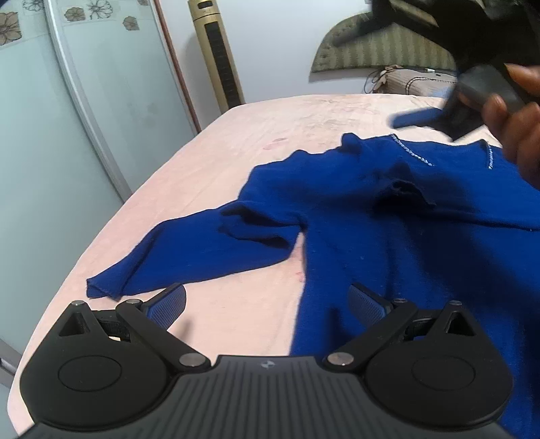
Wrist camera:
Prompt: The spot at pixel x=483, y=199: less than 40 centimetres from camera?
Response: Yes

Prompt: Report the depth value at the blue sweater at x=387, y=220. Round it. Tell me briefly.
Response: Depth: 23 centimetres.

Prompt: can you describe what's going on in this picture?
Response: a dark blue long-sleeved garment is laid out on a bed with a pale pink cover. black gripper jaws with blue-grey tips are in the foreground, and a hand holding another black device reaches in from the right. there are pale panels with flower decorations on the left and a green patterned headboard or cushion at the back.

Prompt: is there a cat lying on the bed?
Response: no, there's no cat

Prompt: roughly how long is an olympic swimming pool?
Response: 50 metres

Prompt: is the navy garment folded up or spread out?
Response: it's spread out on the bed, with a sleeve stretched out to the side.

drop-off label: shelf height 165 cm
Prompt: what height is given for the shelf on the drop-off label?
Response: 165 cm

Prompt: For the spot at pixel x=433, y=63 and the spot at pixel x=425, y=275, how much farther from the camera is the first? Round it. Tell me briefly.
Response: Just about 84 centimetres.

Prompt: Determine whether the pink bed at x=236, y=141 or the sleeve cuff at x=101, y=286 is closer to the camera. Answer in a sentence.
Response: That would be the sleeve cuff.

